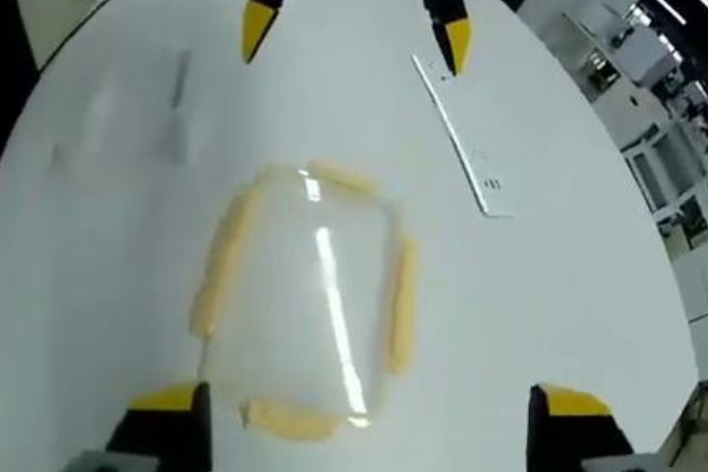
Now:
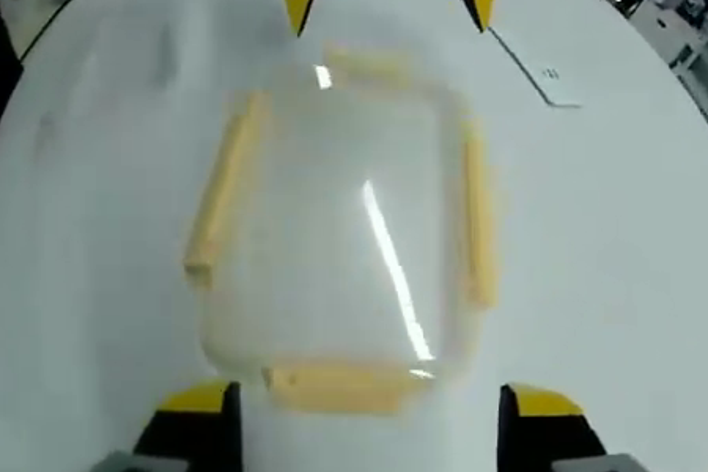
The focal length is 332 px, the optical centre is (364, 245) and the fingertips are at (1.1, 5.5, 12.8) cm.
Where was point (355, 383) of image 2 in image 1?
[306, 419]
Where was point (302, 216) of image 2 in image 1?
[281, 294]
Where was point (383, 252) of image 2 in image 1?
[334, 326]
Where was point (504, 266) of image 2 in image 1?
[418, 346]
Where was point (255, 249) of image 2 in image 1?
[244, 316]
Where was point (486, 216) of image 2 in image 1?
[411, 308]
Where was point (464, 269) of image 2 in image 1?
[386, 347]
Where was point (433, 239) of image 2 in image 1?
[370, 322]
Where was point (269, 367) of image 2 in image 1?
[247, 402]
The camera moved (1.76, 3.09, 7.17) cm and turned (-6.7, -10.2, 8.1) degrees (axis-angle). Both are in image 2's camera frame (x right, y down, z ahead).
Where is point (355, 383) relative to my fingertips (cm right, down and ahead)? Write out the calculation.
In image 1: (306, 419)
Lens distortion: too large to triangulate
Estimated depth ≈ 14.9 cm
Right of the camera ≈ -0.4 cm
Down from the camera ≈ 6.6 cm
Offset = (right, down, depth) − fingertips = (-0.4, 6.6, 14.9) − (1.1, 5.5, 12.8) = (-1.5, 1.1, 2.1) cm
Between the fingers? no
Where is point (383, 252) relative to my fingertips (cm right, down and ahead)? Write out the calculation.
In image 1: (334, 326)
Lens distortion: too large to triangulate
Estimated depth ≈ 17.4 cm
Right of the camera = (x − centre x) × depth / focal length = (383 − 364) × 17.4 / 332 = 1.0 cm
Down from the camera = (y − centre y) × depth / focal length = (252 − 245) × 17.4 / 332 = 0.4 cm
Offset = (right, down, depth) − fingertips = (1.0, 0.4, 17.4) − (1.1, 5.5, 12.8) = (-0.1, -5.1, 4.6) cm
Between the fingers? no
